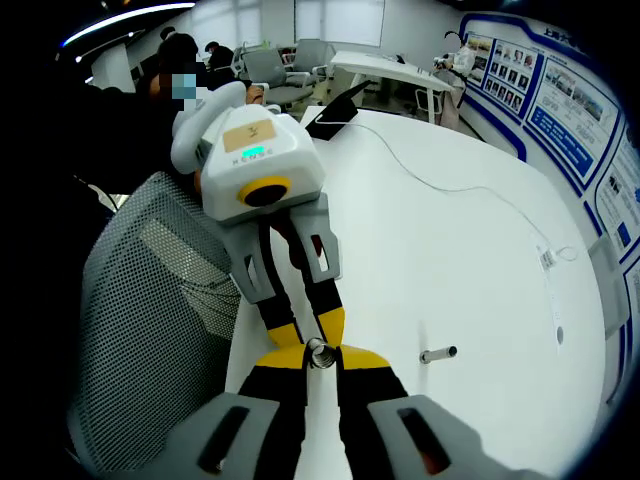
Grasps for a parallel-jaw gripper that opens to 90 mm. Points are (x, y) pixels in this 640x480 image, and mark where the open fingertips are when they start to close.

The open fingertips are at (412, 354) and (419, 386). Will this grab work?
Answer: No

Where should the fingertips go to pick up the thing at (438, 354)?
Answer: [[435, 338], [438, 371]]

